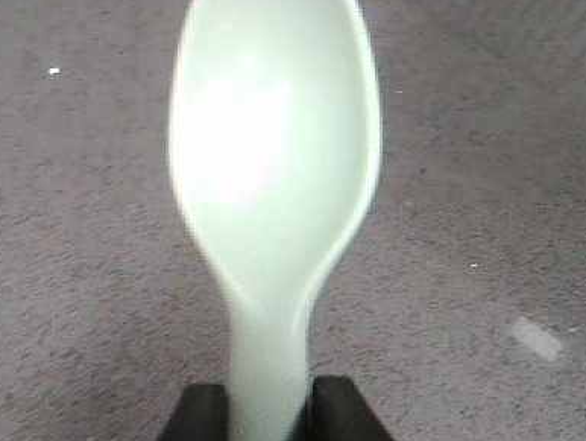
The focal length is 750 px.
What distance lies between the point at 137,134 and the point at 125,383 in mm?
197

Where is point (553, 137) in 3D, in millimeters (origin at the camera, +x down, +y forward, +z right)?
(-66, 616, 207)

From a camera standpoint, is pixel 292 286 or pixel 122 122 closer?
pixel 292 286

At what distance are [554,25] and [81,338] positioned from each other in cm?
51.2

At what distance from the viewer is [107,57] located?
0.584 metres

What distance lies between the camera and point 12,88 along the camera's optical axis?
549mm

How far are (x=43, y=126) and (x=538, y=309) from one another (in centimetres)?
36.5

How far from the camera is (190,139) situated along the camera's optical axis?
13.8 centimetres

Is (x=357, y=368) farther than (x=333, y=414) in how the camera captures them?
Yes

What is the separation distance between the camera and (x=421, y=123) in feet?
1.967

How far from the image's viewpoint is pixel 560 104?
642 mm

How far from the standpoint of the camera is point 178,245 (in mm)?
492

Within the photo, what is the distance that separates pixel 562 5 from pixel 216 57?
0.658 metres

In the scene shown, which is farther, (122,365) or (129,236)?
(129,236)

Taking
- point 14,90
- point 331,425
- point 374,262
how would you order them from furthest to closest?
point 14,90 → point 374,262 → point 331,425

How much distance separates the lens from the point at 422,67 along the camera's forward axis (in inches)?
25.14

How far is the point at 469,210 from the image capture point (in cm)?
55.6

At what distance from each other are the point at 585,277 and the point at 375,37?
0.262 metres

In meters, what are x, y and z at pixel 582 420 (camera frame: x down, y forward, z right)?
(0.124, 0.474, 0.178)

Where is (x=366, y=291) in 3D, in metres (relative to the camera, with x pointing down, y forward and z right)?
(0.047, 0.500, 0.049)

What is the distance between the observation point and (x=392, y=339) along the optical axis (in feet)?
1.581

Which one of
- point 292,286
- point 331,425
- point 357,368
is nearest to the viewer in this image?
point 331,425

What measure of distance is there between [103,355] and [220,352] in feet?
0.222
